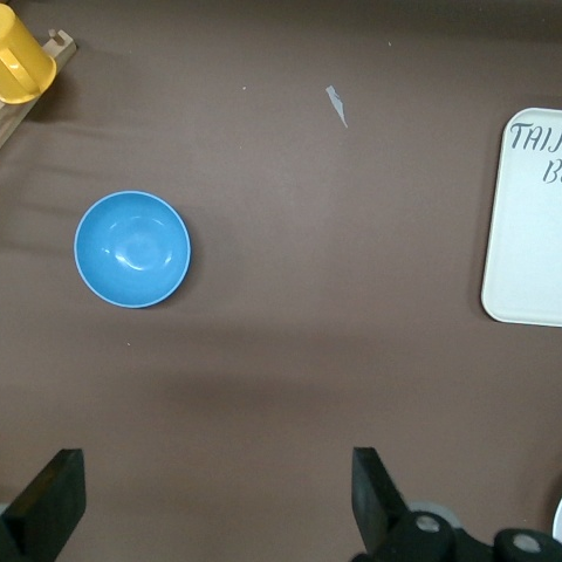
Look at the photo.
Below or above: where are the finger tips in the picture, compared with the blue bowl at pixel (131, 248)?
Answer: below
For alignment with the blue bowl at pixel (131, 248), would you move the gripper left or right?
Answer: left
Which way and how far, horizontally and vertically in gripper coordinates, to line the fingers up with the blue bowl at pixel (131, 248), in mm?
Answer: left: 134 mm; up: 74 mm
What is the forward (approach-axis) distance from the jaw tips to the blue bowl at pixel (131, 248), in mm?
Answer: 401 mm
